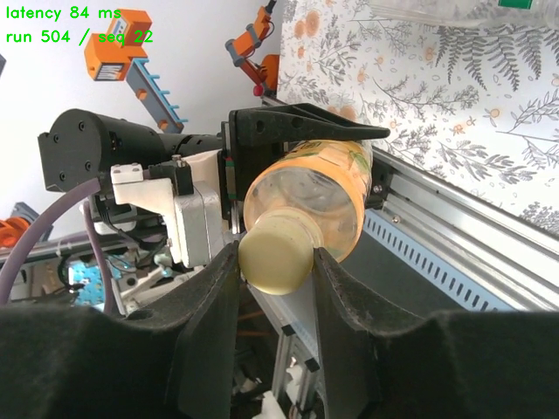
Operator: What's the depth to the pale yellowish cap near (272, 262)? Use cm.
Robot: About 13.6 centimetres
